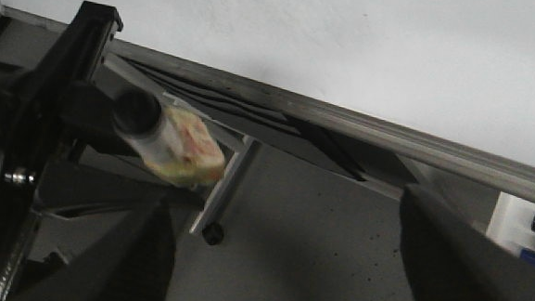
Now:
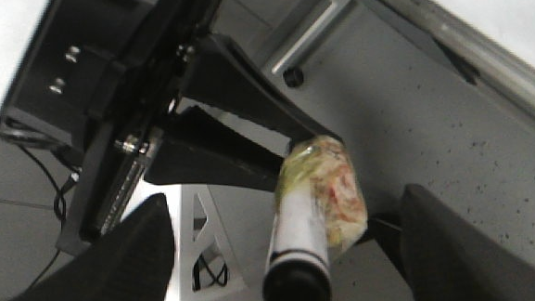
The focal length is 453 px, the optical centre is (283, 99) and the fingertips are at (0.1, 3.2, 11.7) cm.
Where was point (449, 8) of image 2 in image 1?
[288, 89]
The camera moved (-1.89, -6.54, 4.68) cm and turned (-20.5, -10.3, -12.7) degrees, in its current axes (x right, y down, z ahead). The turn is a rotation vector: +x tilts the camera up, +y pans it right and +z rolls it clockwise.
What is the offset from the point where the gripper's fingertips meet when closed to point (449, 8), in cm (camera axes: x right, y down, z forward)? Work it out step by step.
Match in image 1: (288, 89)
Lens distortion: small
Corrected for the turn = (288, 89) rotated by (20.5, 10.3, 12.7) degrees = (396, -72)
Parallax in y = -72 - 8 = -80 px
Pixels from centre = -72 - 99 = -171 px
Depth = (focal length × move down - pixels from centre × move ahead) / parallax = (453 × (-6.54) - (-171) × 4.68) / (-80) = (-2962.62 - (-800.28)) / (-80) = -2162.34 / (-80) = 27.0 cm
Right of the camera ≈ 9.8 cm
Down from the camera ≈ -5.3 cm
From the fingertips = (right, down, depth) - fingertips = (9.8, -5.3, 27.0) - (0.1, 3.2, 11.7) = (9.7, -8.5, 15.3) cm
If I closed now, would that point be between the fingertips? no
